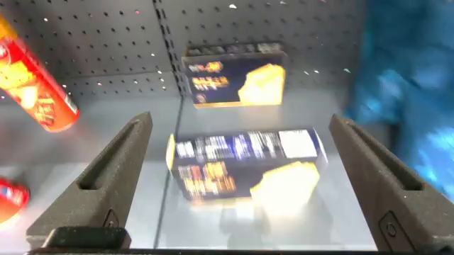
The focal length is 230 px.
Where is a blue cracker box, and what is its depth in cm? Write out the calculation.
Pixel: (235, 71)
Edges: (186, 77), (285, 73)
Apparent size = sqrt((285 - 186)^2 + (77 - 73)^2) = 99 px
Physical size: about 18.2 cm
Distance from the camera = focal length * physical size / apparent size = 230 * 18.2 / 99 = 42.3 cm
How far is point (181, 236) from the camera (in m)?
0.306
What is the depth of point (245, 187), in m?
0.295
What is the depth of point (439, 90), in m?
0.270
